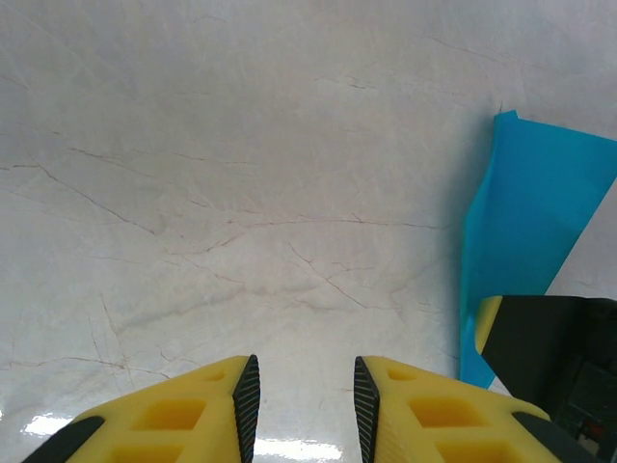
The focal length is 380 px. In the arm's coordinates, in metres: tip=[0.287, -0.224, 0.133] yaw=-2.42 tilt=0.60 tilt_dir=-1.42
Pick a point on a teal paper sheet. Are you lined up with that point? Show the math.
Teal paper sheet: pixel (551, 174)
Going straight down, the gripper lands at: (229, 307)
Gap right in the picture ≈ 0.215 m
Gap up in the picture ≈ 0.080 m
Picture right, in the arm's axes = (cos(yaw), sin(yaw)) = (cos(-2.42), sin(-2.42)) = (-0.751, -0.661)
Picture up, in the arm's axes = (-sin(yaw), cos(yaw)) = (0.661, -0.751)
Move = gap right × picture right + gap up × picture up = 0.215 × (-0.751, -0.661) + 0.080 × (0.661, -0.751) = (-0.109, -0.202) m
Goal = tip + move = (0.287, -0.224) + (-0.109, -0.202) = (0.178, -0.426) m
Distance to move = √((-0.109)² + (-0.202)²) = 0.230 m
Lined up (within 0.02 m)? 0.230 ≥ 0.02, so no
